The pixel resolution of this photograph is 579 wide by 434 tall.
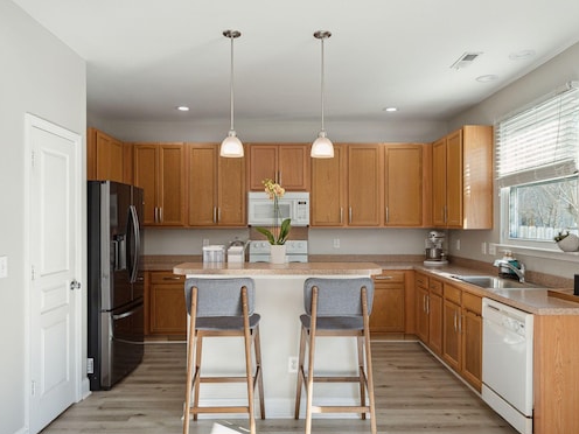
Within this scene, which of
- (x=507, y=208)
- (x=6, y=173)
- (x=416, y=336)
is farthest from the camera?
(x=416, y=336)

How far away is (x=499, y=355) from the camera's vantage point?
2.97 metres

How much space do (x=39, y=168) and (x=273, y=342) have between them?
6.45ft

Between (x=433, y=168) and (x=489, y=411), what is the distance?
2.94 metres

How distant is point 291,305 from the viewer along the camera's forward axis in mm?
3220

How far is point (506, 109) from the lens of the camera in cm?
418

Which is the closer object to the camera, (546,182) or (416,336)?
(546,182)

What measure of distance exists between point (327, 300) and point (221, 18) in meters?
1.89

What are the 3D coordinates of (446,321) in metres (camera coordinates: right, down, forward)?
(1.46, 0.98, 4.15)

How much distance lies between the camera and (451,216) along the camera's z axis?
15.7 feet

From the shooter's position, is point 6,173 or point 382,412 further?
point 382,412

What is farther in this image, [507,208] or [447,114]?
[447,114]

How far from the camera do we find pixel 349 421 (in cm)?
305

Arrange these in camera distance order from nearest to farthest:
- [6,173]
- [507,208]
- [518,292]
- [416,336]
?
[6,173], [518,292], [507,208], [416,336]

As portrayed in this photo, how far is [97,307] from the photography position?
3.67 meters

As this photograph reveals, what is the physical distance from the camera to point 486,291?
3.21 meters

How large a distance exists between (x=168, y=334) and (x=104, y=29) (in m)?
3.35

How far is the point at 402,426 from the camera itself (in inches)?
117

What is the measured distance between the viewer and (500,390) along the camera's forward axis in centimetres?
297

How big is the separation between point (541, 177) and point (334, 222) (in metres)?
2.40

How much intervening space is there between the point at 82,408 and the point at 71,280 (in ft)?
3.12

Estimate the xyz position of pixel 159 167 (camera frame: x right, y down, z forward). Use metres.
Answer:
(-1.54, -0.58, 5.34)

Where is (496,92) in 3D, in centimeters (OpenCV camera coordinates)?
(202, -121, 439)
